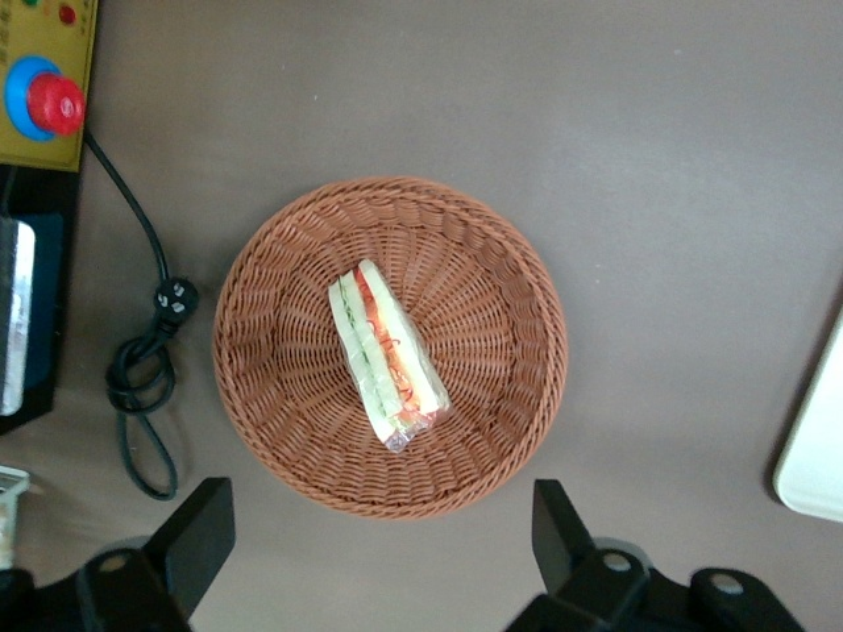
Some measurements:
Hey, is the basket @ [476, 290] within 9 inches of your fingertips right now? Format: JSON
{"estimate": false}
